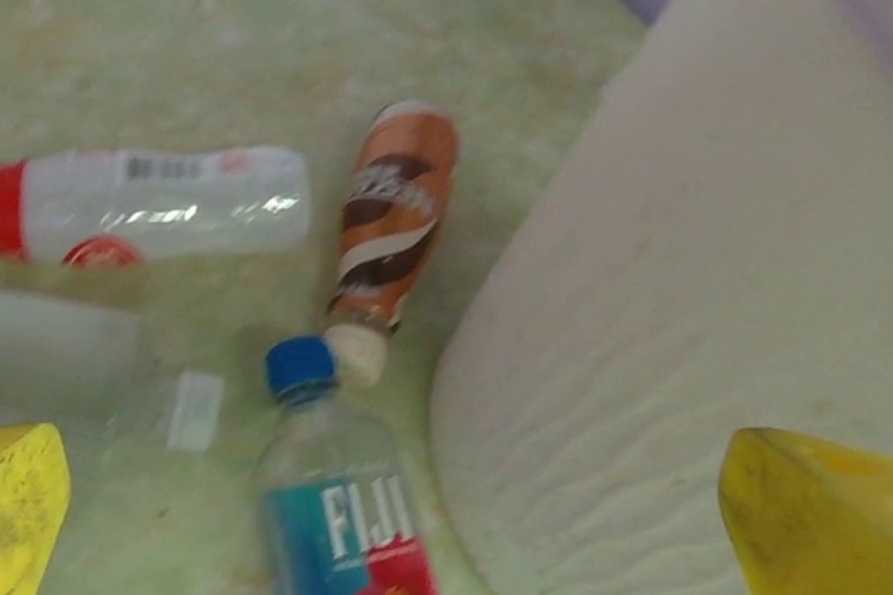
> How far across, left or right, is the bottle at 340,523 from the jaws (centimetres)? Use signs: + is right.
-1.9
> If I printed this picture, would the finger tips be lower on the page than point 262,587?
no
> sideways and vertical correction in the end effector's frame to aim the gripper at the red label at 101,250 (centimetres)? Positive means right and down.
(-13.4, 9.6)
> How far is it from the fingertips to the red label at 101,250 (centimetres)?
25.0
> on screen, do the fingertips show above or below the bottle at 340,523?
above
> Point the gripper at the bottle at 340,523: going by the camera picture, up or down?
down
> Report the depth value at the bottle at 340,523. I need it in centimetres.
24.7
